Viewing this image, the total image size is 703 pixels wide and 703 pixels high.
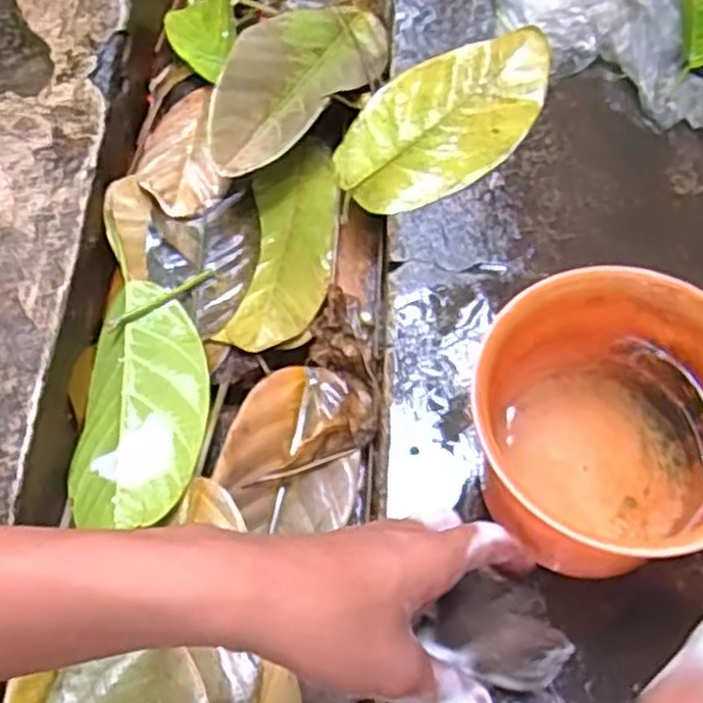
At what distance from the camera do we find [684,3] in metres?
0.59

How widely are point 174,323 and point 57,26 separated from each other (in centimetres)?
28.0

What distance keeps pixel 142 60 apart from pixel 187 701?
20.47 inches

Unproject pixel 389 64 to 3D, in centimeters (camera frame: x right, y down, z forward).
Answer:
(3.1, -23.4, 64.2)

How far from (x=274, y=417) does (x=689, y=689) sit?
0.34 metres

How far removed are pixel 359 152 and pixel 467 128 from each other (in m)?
0.08

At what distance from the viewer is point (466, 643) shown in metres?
0.35

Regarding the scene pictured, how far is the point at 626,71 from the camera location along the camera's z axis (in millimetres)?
583

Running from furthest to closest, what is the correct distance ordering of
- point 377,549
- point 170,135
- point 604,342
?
point 170,135, point 604,342, point 377,549

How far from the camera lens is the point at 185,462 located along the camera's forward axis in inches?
19.73

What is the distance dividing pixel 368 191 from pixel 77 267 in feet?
0.68

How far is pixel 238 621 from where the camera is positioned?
276 mm

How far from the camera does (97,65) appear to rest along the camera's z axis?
62.5 centimetres

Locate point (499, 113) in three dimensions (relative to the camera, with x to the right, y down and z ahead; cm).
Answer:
(11.2, -17.9, 59.0)

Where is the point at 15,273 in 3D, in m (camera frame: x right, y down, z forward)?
(-0.226, -0.053, 0.544)

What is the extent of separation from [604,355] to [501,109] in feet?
0.79

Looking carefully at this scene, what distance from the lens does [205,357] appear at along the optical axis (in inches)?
21.76

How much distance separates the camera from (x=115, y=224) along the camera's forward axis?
0.59 meters

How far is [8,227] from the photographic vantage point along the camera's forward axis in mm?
562

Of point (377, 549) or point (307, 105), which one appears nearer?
point (377, 549)

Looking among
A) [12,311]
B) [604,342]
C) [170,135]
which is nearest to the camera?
[604,342]

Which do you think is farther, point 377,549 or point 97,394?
point 97,394
